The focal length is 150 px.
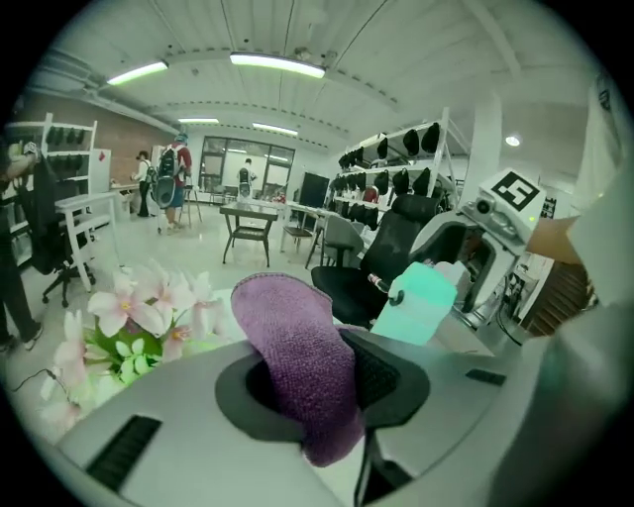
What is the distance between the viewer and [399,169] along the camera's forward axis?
123.0cm

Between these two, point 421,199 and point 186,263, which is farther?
point 186,263

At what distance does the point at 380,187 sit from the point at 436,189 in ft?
1.931

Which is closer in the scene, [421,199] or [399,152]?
[421,199]

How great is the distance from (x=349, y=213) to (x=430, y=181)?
1.121 m

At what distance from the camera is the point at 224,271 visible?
4.874 feet

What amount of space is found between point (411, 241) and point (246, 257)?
1.865m

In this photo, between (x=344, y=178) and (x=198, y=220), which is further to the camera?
(x=198, y=220)

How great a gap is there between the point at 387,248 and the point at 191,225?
11.263ft

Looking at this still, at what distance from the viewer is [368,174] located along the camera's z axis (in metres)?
1.779

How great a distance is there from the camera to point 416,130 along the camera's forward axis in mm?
1011

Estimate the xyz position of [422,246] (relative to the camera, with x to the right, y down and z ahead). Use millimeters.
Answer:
(134, -12, 175)

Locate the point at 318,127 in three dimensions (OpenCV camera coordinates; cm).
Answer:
(-4.3, -331.6, 318.0)

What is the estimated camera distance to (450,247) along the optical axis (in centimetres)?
18.3

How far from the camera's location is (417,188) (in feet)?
3.345

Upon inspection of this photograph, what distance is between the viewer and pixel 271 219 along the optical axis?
154.4cm

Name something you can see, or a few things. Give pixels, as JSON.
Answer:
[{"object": "cloth", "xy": [297, 362]}, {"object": "bottle", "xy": [416, 302]}]

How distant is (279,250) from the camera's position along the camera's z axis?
236.8cm
